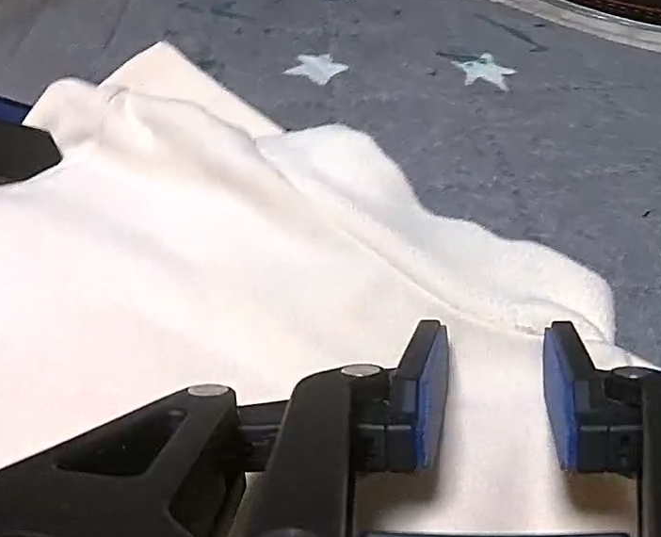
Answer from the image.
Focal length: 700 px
From where this photo was taken, how far away is the spot at (550, 116), in mm? Roughly is fine.
Answer: 251 mm
From the camera's point of view, is the cream garment at (164, 276) or the spot at (470, 134) farther away?
Answer: the spot at (470, 134)
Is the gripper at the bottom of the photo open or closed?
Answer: The gripper is open.
70 mm — is the spot at (139, 379) closer than that to the camera?
Answer: no
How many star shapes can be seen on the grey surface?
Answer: There are two star shapes.
Is it the spot at (424, 235) or the spot at (440, 107) that's farther from the camera?
Answer: the spot at (440, 107)
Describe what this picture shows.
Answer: A black robotic gripper with blue pads is held over a rumpled white cloth lying on a grey surface decorated with pale stars.
